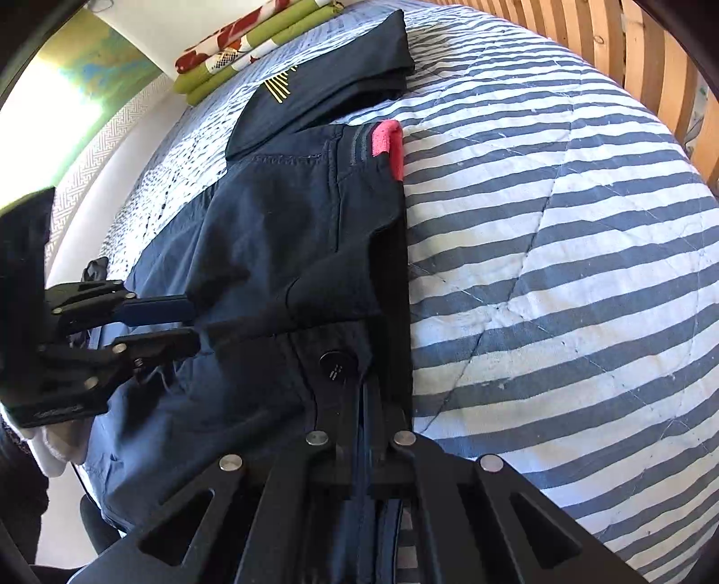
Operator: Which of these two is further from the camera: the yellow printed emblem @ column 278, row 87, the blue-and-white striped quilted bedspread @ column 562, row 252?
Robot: The yellow printed emblem.
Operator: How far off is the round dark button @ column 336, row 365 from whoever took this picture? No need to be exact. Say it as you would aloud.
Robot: Five inches.
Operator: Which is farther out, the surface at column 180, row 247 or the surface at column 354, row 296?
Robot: The surface at column 180, row 247.
